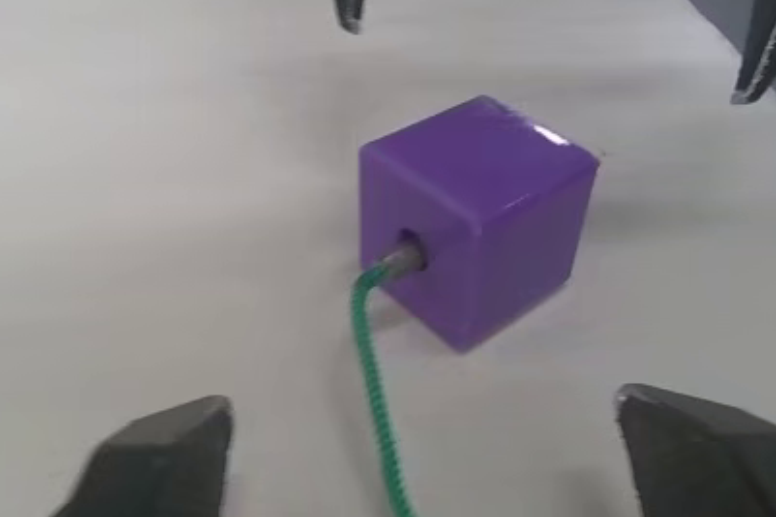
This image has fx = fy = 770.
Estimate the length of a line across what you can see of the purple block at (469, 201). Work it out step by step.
True span ≈ 4.1 cm
Opposite edges: (399, 131), (555, 287)
Apparent span = √((555 - 399)² + (287 - 131)²) = 221 px
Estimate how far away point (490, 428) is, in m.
0.124
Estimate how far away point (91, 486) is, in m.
0.071
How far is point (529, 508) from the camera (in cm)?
11.3
